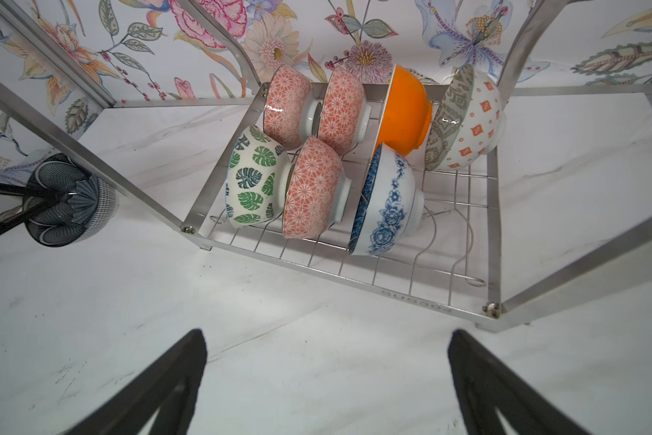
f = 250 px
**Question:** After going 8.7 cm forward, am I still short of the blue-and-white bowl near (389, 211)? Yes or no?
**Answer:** yes

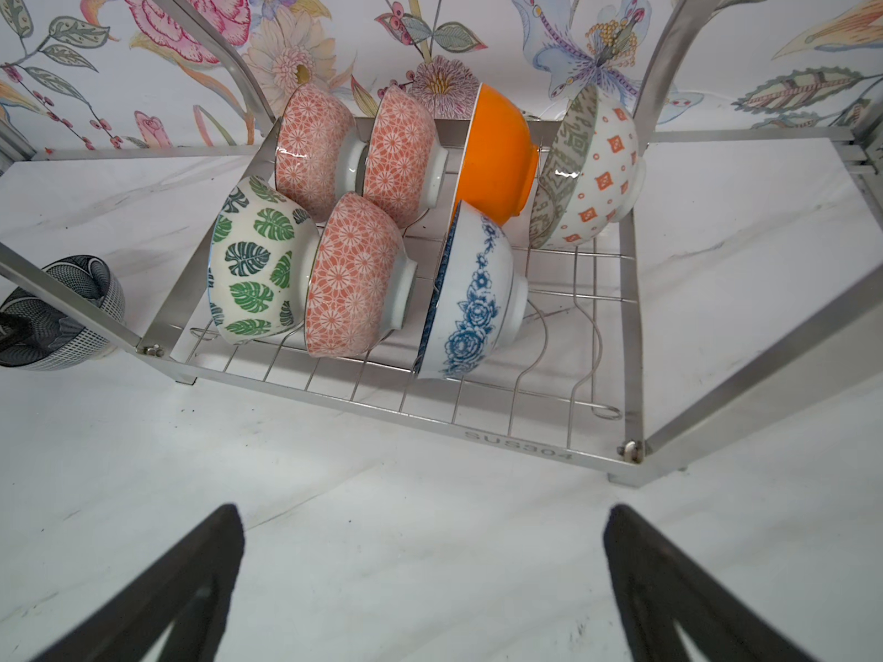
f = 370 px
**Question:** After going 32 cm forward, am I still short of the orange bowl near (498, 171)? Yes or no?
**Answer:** no

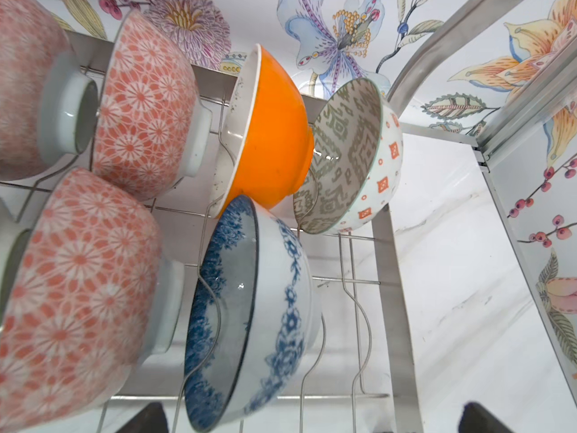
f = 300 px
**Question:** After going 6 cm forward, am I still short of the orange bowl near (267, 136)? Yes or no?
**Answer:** yes

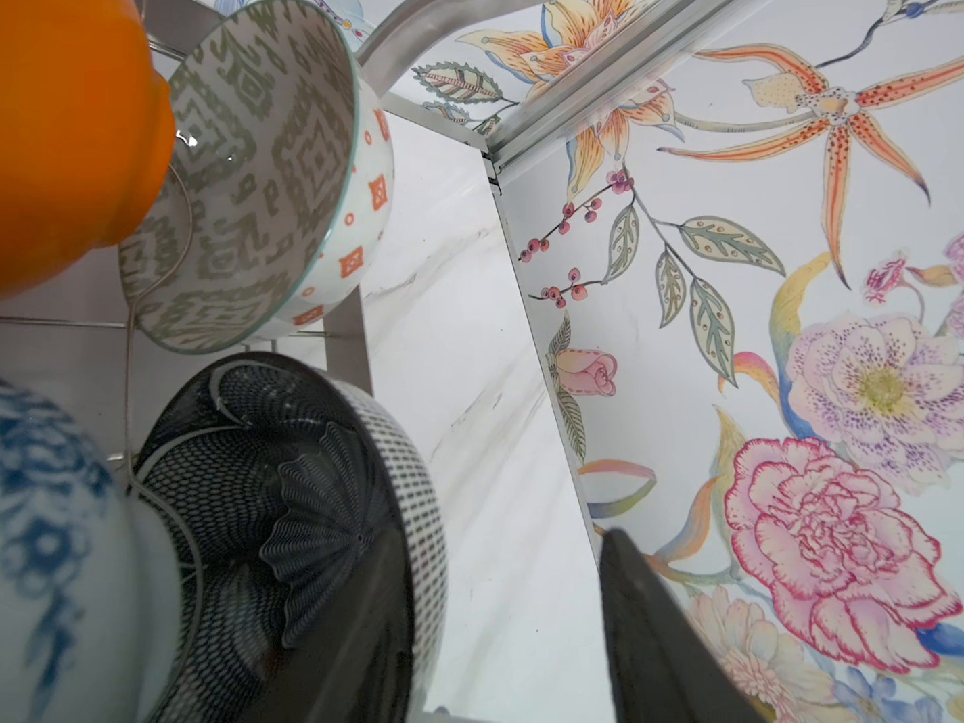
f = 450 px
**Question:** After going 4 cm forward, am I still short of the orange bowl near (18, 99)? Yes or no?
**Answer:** no

